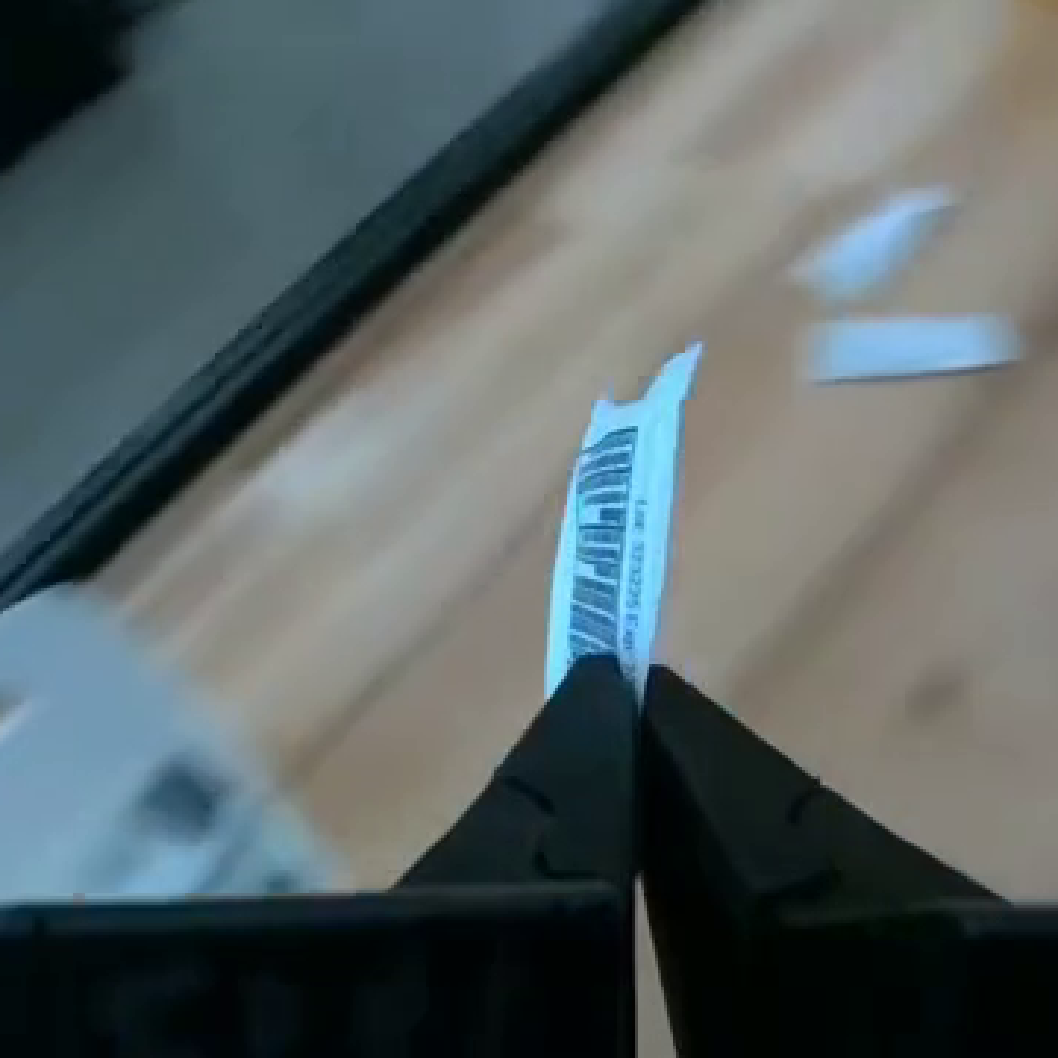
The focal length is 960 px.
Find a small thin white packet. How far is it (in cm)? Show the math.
Pixel: (859, 351)
Edges: (805, 353), (1019, 339)
Span in pixels = √((1019 − 805)² + (353 − 339)²) = 214 px
Physical span ≈ 7.0 cm
Depth = focal length × physical span ÷ span in pixels = 960 × 7.0 ÷ 214 = 31.4 cm
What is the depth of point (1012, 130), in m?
0.36
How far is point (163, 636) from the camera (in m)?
0.36
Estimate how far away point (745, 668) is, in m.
0.29
